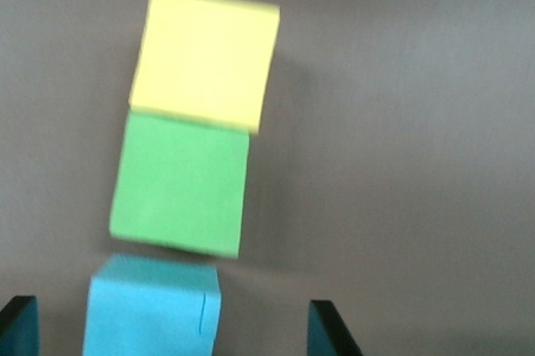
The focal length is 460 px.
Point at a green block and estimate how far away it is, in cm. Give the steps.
Position in the image: (179, 190)
Edges: (172, 246), (193, 122)
Size in the image = sqrt((193 - 172)**2 + (246 - 122)**2) = 126 px
Real size ~ 5.8 cm
Distance from the camera = focal length * real size / size in the image = 460 * 5.8 / 126 = 21.2 cm
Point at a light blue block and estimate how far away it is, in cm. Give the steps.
Position in the image: (153, 315)
Edges: (85, 334), (211, 348)
Size in the image = sqrt((211 - 85)**2 + (348 - 334)**2) = 127 px
Real size ~ 5.5 cm
Distance from the camera = focal length * real size / size in the image = 460 * 5.5 / 127 = 19.9 cm
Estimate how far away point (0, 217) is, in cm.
27.1
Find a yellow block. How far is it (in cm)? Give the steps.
Position in the image: (208, 43)
Edges: (141, 45), (268, 70)
Size in the image = sqrt((268 - 141)**2 + (70 - 45)**2) = 129 px
Real size ~ 6.1 cm
Distance from the camera = focal length * real size / size in the image = 460 * 6.1 / 129 = 21.8 cm
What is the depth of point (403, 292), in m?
0.268
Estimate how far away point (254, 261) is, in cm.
26.9
